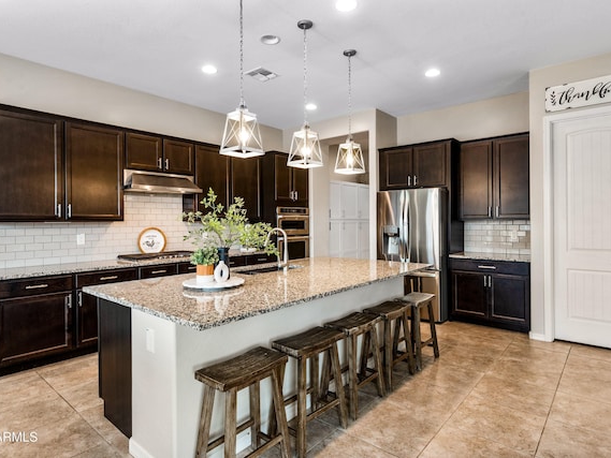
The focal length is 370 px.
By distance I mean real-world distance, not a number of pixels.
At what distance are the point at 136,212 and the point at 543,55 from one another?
4730 mm

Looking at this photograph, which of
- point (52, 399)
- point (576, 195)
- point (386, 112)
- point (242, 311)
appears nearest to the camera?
point (242, 311)

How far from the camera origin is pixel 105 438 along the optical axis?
227cm

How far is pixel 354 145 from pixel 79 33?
2.55m

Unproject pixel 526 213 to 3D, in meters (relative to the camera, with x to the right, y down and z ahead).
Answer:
(2.64, -0.18, 4.45)

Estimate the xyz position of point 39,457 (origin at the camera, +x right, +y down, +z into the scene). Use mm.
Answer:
(-1494, 1283, 2081)

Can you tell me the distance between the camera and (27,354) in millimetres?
3250

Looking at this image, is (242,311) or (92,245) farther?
(92,245)

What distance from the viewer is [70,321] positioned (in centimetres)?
348

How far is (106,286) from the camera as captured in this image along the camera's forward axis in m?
2.38

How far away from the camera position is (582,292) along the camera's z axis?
152 inches

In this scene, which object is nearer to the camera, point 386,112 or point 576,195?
point 576,195

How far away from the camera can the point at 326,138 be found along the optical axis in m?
6.00

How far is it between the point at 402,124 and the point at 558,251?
289cm

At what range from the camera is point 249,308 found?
184 cm

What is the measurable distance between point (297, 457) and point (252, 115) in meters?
2.14

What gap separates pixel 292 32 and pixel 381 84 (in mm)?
1608

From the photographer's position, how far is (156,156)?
4398 millimetres

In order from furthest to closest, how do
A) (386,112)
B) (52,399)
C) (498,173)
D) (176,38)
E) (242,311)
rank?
(386,112), (498,173), (176,38), (52,399), (242,311)

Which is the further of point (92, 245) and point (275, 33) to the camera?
point (92, 245)

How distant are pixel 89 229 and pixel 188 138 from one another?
5.74 ft

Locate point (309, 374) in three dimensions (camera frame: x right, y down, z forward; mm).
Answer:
(30, 1031, 2627)

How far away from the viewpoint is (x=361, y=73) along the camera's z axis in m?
4.10
